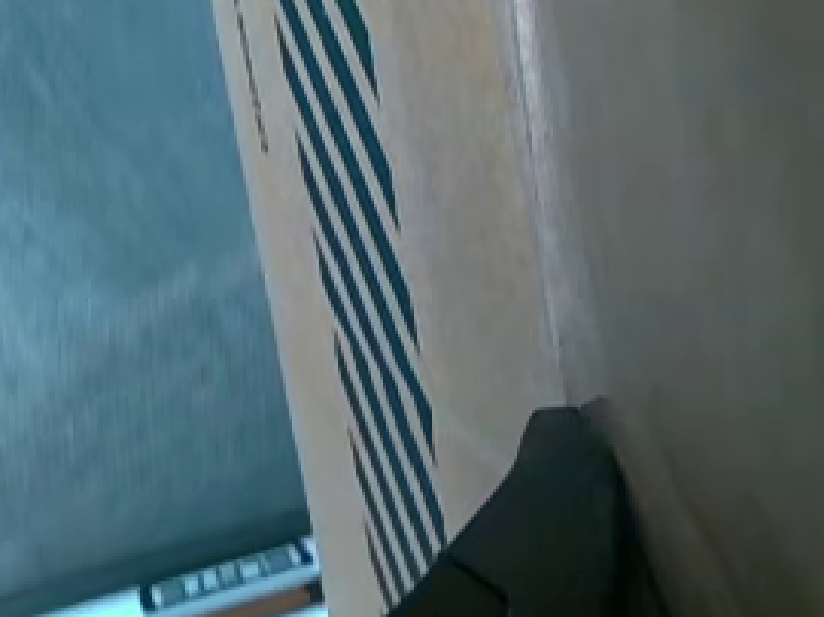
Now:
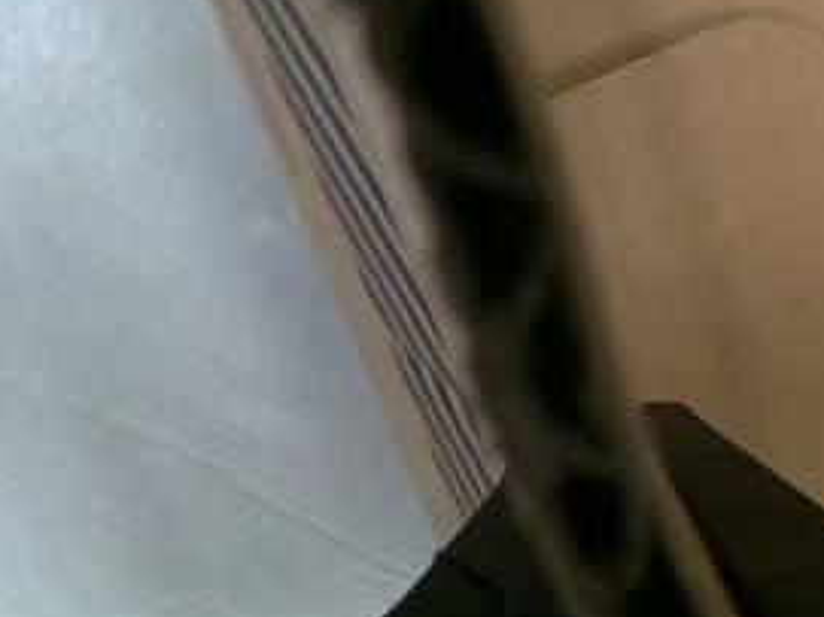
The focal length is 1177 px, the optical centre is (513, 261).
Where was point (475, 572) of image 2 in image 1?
on the gripper
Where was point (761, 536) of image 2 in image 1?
on the gripper
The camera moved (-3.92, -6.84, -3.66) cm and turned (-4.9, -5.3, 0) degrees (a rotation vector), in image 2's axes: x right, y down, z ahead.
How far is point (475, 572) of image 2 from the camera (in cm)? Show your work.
In image 1: it moves with the camera, so can't triangulate
Estimated depth ≈ 6.8 cm
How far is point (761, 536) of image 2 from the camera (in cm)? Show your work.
In image 1: it moves with the camera, so can't triangulate
Estimated depth ≈ 7.4 cm
